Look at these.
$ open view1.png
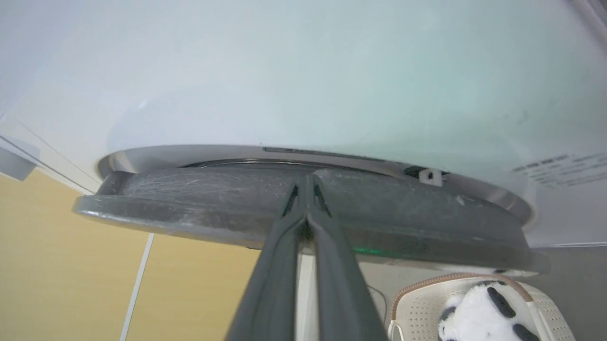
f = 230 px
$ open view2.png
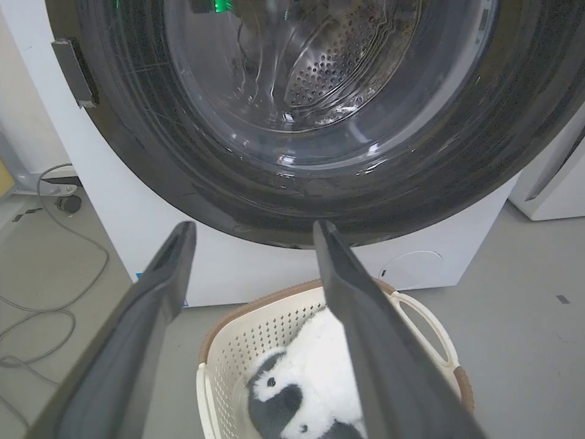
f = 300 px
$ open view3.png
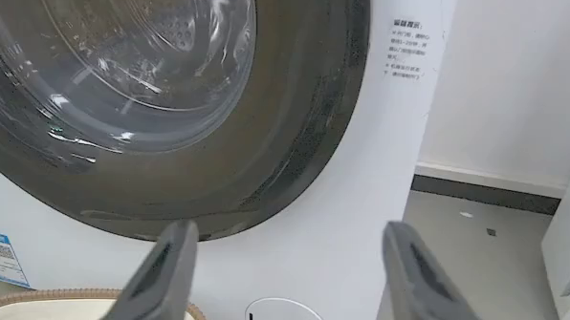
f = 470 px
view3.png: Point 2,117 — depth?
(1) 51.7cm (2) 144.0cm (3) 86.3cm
1
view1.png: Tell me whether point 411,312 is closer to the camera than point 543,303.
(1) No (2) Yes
1
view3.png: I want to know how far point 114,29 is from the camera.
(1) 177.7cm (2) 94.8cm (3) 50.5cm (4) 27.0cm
3
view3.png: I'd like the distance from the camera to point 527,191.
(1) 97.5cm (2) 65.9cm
1
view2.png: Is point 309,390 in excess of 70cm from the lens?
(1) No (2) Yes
1
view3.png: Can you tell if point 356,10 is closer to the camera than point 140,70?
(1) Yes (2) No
1
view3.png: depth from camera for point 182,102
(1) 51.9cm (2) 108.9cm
1
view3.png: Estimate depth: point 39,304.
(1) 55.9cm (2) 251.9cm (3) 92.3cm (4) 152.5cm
1
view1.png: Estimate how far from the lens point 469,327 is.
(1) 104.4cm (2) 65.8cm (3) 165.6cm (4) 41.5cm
4
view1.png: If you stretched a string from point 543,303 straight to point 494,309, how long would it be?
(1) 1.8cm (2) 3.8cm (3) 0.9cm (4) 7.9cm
4
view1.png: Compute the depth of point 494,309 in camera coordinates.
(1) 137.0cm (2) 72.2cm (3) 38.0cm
3
